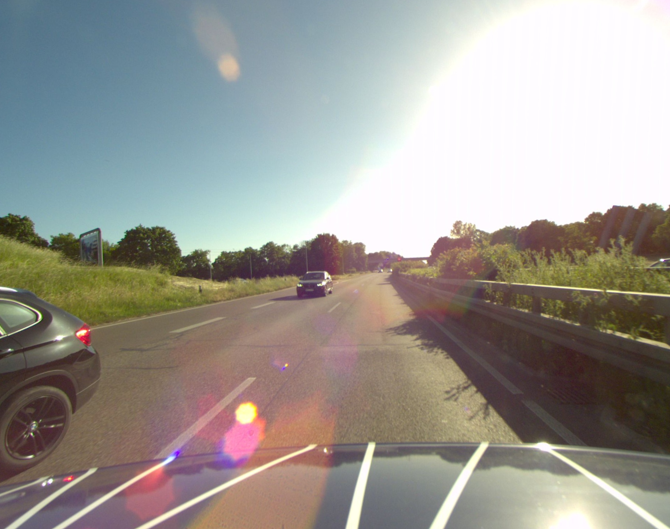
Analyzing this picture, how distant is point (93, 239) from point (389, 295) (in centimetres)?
4675

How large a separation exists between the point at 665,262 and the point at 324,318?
268 ft

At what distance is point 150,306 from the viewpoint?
51.2ft

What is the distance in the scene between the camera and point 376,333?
28.4 feet

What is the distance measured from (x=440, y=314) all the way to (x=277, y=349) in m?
5.67

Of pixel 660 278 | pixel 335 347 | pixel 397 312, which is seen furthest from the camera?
pixel 397 312

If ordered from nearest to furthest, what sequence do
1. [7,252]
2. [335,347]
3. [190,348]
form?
[335,347]
[190,348]
[7,252]

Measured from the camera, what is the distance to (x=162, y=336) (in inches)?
386

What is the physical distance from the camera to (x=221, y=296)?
20.9m

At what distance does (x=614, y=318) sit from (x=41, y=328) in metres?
5.53

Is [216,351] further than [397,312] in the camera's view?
No

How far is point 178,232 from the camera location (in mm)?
82331

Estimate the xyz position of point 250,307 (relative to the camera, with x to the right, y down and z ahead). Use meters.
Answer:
(-3.92, 2.11, 16.54)

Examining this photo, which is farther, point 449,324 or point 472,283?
point 449,324

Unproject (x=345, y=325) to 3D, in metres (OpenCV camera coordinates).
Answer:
(0.38, 1.89, 10.25)

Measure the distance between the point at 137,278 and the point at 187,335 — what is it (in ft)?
44.5

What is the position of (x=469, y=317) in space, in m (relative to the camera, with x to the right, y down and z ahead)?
(3.58, 1.38, 8.37)

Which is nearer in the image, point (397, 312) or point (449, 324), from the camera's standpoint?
point (449, 324)

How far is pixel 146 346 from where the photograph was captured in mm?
8421

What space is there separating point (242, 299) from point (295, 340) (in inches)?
594

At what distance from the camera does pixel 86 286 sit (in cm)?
1572

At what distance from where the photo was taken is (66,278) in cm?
1712

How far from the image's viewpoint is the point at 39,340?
3277 mm
